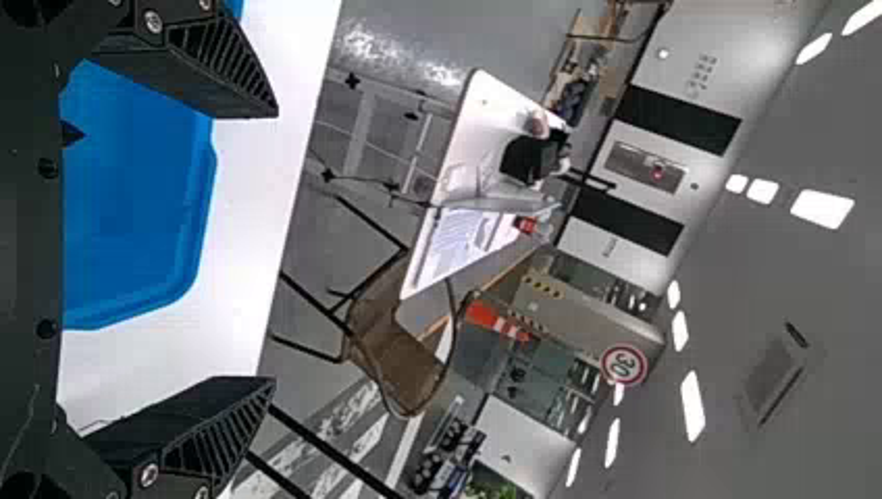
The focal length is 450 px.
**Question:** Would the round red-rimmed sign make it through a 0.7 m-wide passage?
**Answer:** Yes.

